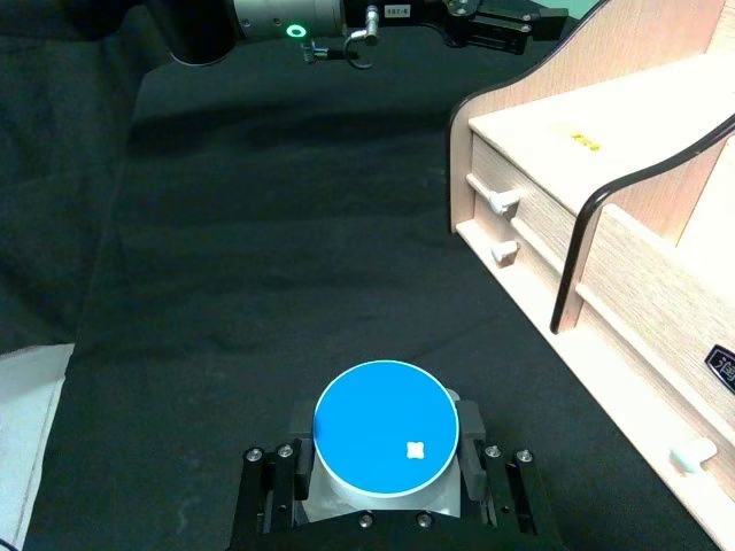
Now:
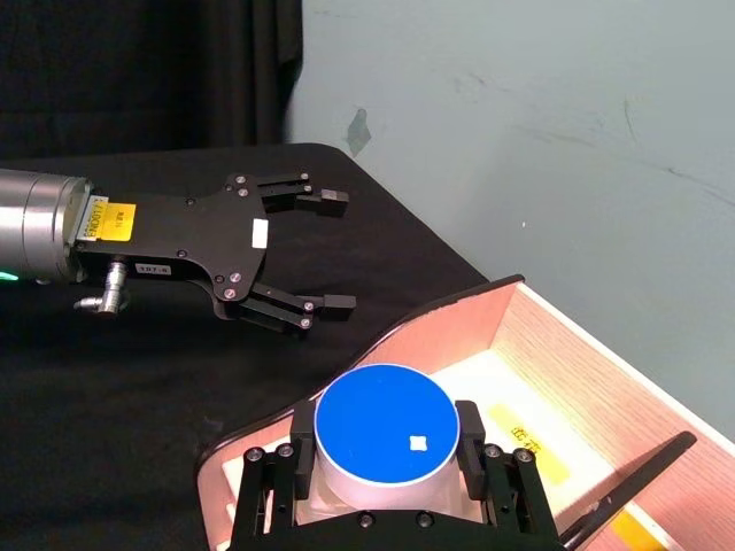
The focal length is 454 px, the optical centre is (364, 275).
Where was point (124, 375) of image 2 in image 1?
[362, 149]
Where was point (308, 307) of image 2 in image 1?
[526, 18]
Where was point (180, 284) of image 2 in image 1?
[391, 97]
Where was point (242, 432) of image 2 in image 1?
[485, 91]
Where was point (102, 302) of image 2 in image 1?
[366, 31]
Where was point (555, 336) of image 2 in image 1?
out of view
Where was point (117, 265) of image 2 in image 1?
[372, 7]
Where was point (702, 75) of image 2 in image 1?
out of view
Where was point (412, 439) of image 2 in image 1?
moved
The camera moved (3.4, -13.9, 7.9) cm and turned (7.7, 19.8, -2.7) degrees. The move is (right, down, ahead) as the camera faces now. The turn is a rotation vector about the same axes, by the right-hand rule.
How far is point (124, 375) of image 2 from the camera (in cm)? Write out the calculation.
Match in image 1: (362, 149)
Lens distortion: small
With the camera's turn undone = (362, 149) rotated by (-7.7, -19.8, 2.7) degrees = (205, 204)
Shift in y = 204 - 375 = -171 px
Pixels from centre = 204 - 275 = -71 px
Depth = (focal length * move down - pixels from centre * move ahead) / shift = (454 * (-13.9) - (-71) * 7.9) / (-171) = (-6310.6 - (-560.9)) / (-171) = -5749.7 / (-171) = 33.6 cm
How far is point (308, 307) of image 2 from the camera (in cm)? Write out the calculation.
Match in image 1: (526, 18)
Lens distortion: small
With the camera's turn undone = (526, 18) rotated by (-7.7, -19.8, 2.7) degrees = (367, 109)
Shift in y = 109 - 307 = -198 px
Pixels from centre = 109 - 275 = -166 px
Depth = (focal length * move down - pixels from centre * move ahead) / shift = (454 * (-13.9) - (-166) * 7.9) / (-198) = (-6310.6 - (-1311.4)) / (-198) = -4999.2 / (-198) = 25.2 cm
